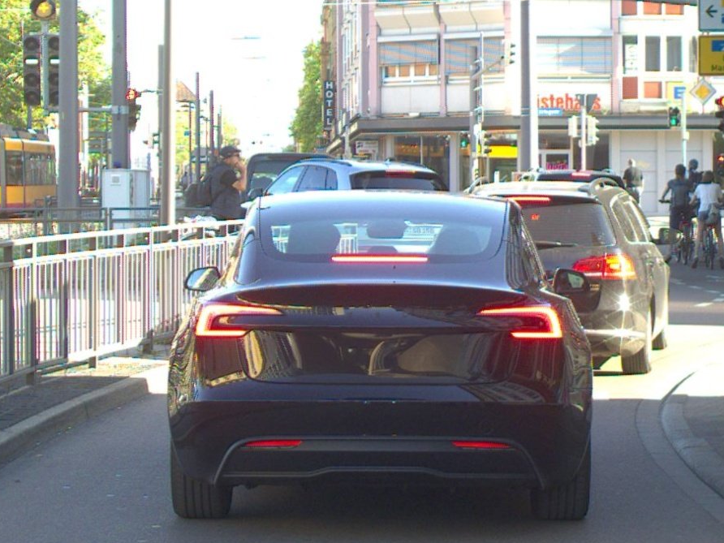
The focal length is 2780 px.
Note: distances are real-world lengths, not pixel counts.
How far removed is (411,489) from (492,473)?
382 millimetres

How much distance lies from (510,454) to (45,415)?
5.34m

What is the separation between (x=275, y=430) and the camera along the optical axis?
11325 mm

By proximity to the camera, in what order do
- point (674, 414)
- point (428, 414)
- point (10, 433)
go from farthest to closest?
point (674, 414) > point (10, 433) > point (428, 414)

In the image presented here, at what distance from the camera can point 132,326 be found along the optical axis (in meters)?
19.9

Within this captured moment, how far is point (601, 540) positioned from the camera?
1169cm

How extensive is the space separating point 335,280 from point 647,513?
2.05 meters

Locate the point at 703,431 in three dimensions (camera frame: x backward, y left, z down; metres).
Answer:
(-16.35, -2.00, 0.93)

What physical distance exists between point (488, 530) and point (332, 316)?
3.94ft

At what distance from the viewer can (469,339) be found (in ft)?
37.7

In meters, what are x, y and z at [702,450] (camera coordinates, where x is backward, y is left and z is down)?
(-15.47, -1.89, 0.98)

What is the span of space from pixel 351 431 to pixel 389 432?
155 millimetres

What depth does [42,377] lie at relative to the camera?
60.7 feet

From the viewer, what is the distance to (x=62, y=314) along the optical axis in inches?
717

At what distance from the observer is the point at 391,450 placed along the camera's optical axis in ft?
36.8

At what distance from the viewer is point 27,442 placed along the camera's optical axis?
14.6 meters

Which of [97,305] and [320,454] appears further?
[97,305]

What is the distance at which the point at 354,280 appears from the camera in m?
11.5

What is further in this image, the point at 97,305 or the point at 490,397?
the point at 97,305

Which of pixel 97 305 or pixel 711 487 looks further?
pixel 97 305

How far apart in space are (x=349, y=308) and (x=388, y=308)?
0.64 ft

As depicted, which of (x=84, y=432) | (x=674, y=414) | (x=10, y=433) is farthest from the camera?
(x=674, y=414)

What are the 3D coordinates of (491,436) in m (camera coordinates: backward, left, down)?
(-11.33, -0.53, 0.67)
